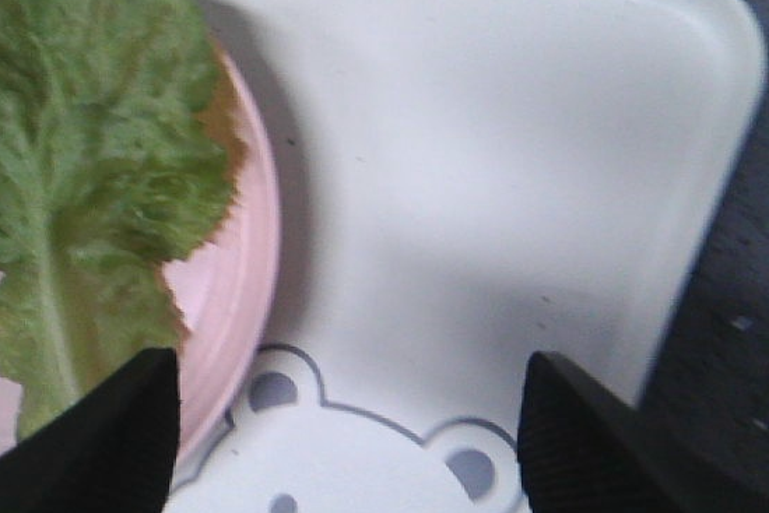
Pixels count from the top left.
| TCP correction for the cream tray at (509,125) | Right: 2.0 inches and up: 0.9 inches. |
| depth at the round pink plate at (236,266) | 9.4 inches. |
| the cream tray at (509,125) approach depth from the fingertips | 4.7 inches. |
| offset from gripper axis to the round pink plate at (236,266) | Left: 1.5 inches and down: 1.0 inches. |
